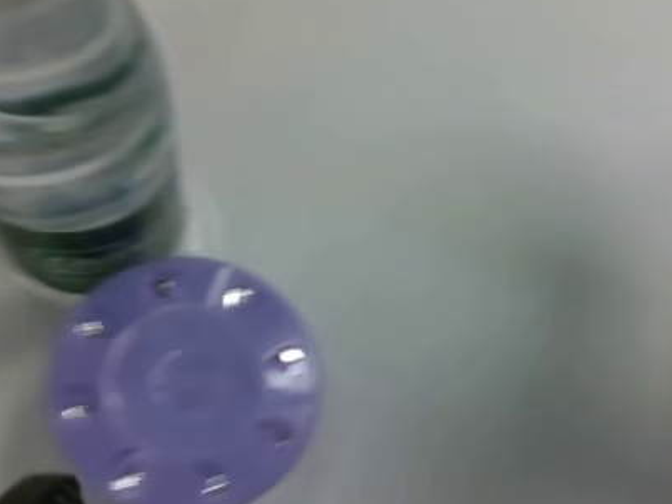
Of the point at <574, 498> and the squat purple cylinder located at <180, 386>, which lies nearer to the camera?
The squat purple cylinder located at <180, 386>.

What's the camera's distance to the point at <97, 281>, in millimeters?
About 309 millimeters.

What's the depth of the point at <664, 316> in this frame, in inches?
About 14.5 inches.

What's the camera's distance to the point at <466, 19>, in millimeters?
About 400 millimeters.

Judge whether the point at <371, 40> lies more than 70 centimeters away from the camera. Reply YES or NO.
NO.

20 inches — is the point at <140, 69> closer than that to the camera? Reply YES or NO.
YES.

